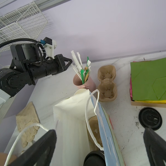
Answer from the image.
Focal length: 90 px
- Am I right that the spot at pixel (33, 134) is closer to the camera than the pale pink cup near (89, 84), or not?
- no
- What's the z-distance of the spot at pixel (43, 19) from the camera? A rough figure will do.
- It's 51 cm away.
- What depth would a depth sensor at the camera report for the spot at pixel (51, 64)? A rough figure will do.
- Approximately 40 cm.
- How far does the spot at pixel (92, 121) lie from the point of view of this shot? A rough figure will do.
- Somewhere near 44 cm.
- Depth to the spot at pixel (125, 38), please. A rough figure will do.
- 50 cm or so.
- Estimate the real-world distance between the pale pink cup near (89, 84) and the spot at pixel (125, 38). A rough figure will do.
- Approximately 32 cm.
